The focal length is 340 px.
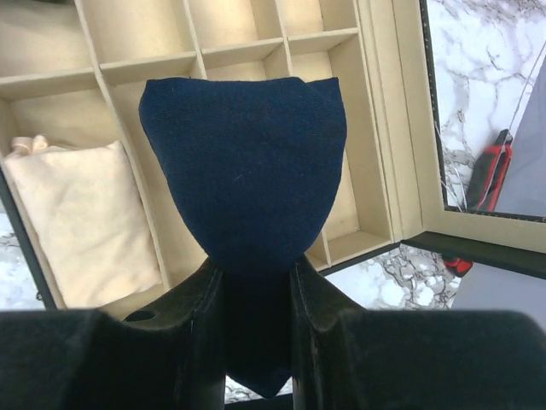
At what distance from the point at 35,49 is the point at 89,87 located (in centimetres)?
3.8

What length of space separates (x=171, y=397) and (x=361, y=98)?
24.0cm

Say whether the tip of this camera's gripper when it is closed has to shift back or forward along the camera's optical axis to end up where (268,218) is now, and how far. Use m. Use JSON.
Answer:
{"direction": "back", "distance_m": 0.041}

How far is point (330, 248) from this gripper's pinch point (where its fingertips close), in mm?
140

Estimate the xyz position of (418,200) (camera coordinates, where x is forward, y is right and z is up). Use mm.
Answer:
(266, 114, 5)

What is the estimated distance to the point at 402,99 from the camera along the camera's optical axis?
25.1 centimetres

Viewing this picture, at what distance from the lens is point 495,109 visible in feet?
1.17

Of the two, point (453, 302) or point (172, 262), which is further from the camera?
point (453, 302)

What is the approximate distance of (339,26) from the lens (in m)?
0.25

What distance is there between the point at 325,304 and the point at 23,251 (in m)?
0.18

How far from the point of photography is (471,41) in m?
0.33

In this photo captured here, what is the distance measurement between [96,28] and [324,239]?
0.21 m

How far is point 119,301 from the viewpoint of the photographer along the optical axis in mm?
233

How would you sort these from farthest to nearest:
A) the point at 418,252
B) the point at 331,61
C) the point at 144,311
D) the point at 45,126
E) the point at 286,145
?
1. the point at 418,252
2. the point at 331,61
3. the point at 45,126
4. the point at 286,145
5. the point at 144,311

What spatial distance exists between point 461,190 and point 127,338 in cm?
38.2

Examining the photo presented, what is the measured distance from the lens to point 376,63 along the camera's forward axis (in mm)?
243

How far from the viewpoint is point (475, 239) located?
0.23 metres

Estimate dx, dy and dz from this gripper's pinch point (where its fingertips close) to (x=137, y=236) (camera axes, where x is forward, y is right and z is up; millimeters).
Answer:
(52, -77, 2)

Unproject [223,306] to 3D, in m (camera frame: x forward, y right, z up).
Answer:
(0.105, -0.016, -0.031)

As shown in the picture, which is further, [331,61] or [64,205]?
[331,61]

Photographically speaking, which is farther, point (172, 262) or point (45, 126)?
point (172, 262)

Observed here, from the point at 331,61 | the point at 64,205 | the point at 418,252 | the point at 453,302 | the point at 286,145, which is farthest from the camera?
the point at 453,302

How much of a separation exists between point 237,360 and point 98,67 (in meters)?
0.17

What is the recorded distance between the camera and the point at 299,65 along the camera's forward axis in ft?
0.88

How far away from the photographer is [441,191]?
0.26m

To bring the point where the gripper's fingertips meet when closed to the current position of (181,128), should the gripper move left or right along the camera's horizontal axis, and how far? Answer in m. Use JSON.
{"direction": "left", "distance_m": 0.023}

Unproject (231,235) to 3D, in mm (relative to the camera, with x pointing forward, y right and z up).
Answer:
(107, -14, -9)
